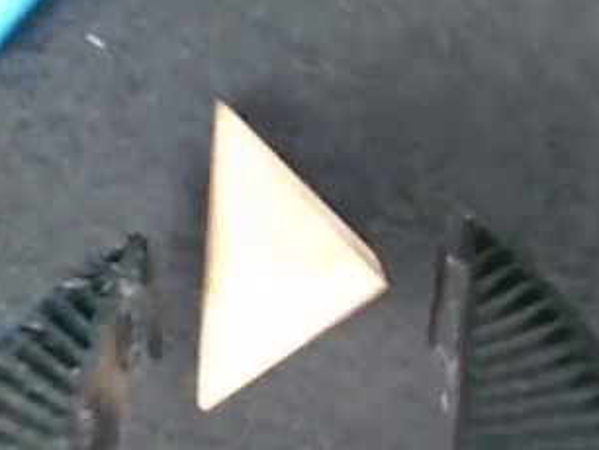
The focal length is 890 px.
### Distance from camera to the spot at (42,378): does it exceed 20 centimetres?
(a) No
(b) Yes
a

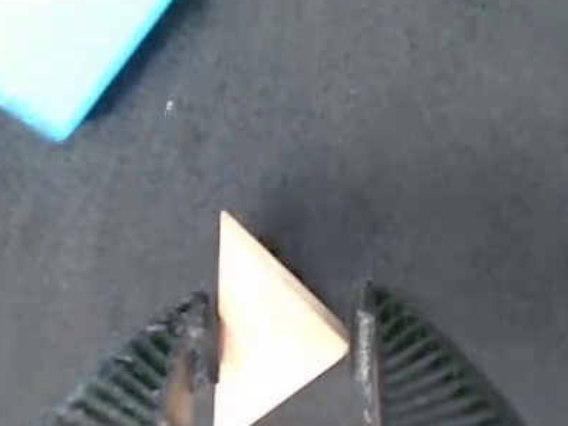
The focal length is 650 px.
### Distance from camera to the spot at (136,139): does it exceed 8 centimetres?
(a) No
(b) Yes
b

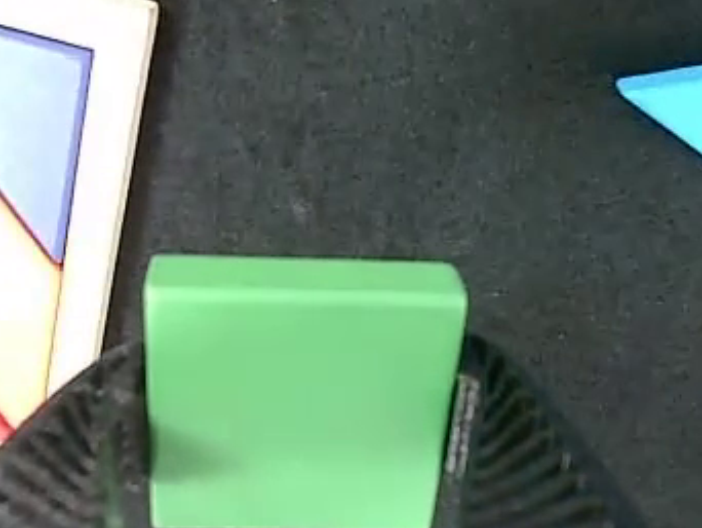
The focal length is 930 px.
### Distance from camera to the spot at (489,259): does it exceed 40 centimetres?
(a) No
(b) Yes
a

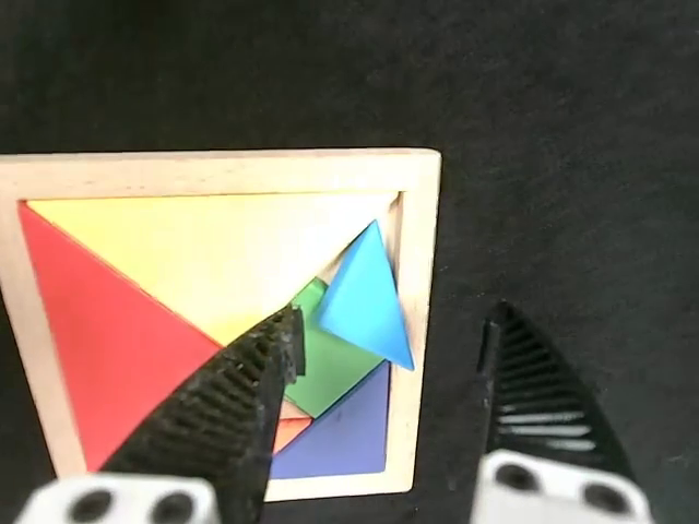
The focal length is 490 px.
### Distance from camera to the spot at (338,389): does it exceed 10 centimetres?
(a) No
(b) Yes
b

